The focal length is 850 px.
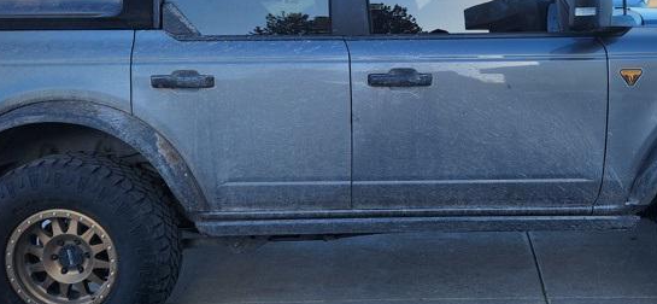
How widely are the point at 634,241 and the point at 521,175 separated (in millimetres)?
1626

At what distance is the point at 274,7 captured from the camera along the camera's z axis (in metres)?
3.64

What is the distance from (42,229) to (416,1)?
1843mm

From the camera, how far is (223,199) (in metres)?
3.69

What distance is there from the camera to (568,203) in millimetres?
3536

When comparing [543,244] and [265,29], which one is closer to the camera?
[265,29]

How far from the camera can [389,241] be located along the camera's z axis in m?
5.04

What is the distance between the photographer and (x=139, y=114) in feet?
11.9

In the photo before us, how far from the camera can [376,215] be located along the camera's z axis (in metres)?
3.64

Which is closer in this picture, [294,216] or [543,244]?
[294,216]

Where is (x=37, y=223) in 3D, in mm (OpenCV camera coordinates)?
(-1201, 294, 3726)

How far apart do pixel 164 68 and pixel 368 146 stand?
0.90 meters

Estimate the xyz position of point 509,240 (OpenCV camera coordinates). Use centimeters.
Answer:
(106, 52, 492)

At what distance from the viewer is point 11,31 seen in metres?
3.72

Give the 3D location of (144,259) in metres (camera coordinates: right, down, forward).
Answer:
(-0.75, 0.44, 3.66)

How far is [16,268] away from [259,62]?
4.37ft

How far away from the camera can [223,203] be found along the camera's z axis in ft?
12.1

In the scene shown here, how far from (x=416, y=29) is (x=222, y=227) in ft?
3.87

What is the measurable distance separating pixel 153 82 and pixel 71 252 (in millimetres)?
803

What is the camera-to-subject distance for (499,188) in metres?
3.53

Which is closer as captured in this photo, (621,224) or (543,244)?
(621,224)
